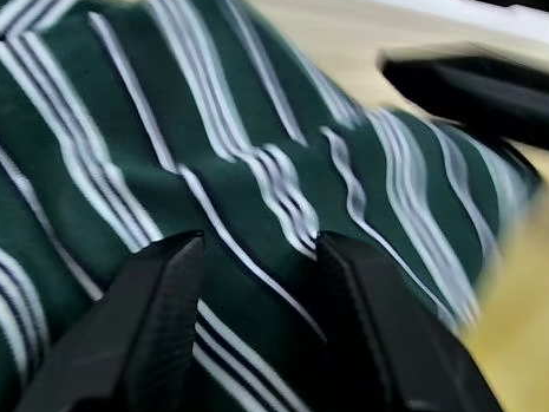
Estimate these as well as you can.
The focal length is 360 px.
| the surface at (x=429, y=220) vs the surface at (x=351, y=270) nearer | The surface at (x=351, y=270) |
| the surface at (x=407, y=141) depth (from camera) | 133 mm |
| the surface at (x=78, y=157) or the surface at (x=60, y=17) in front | The surface at (x=78, y=157) |
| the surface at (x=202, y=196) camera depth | 104 mm |
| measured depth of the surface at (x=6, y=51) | 99 mm |
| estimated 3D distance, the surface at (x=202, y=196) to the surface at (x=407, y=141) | 78 mm |
